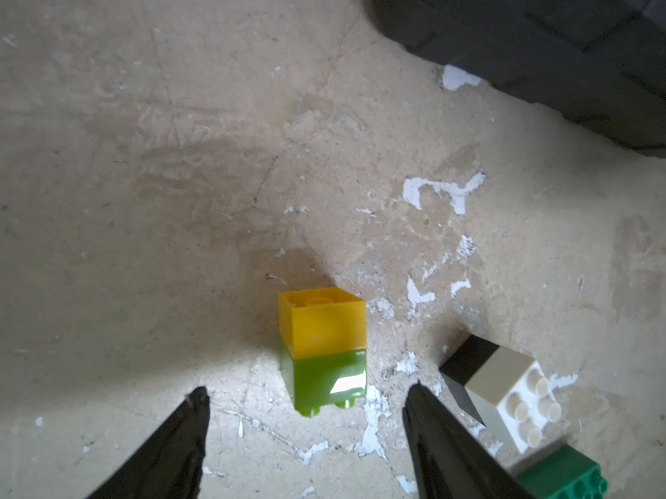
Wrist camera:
Operator: From where this photo was taken, how far away is pixel (462, 317)? Use a full sentence.
Robot: Pixel (462, 317) is at a depth of 17.9 centimeters.
Operator: From where this photo was taken, how far away is pixel (642, 394)? Use a full sentence.
Robot: Pixel (642, 394) is at a depth of 25.4 centimeters.
Operator: From where this photo was taken, how far away is pixel (600, 361)? Use a full sentence.
Robot: Pixel (600, 361) is at a depth of 23.1 centimeters.
Operator: From where this photo was taken, how far away is pixel (51, 248)? Use a full sentence.
Robot: Pixel (51, 248) is at a depth of 10.2 centimeters.
Operator: From where this photo was taken, how far away is pixel (202, 284)? Use a full sentence.
Robot: Pixel (202, 284) is at a depth of 12.3 centimeters.
Operator: From where this photo was taken, how far away is pixel (471, 265)? Use a full sentence.
Robot: Pixel (471, 265) is at a depth of 18.0 centimeters.
Operator: distance camera pixel (631, 261)
Use a full sentence.
Robot: Pixel (631, 261) lies at roughly 24.1 centimeters from the camera.
